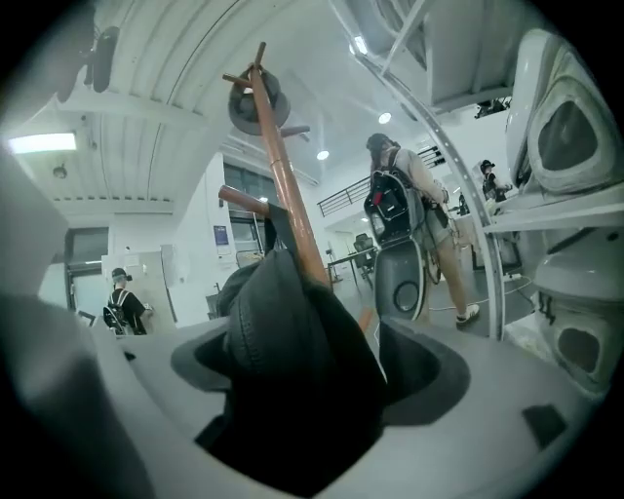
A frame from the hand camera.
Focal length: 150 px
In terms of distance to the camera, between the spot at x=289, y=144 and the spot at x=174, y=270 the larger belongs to the spot at x=289, y=144.
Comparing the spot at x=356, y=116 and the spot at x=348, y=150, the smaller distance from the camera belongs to the spot at x=356, y=116.
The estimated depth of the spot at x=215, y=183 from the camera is 3.11m.
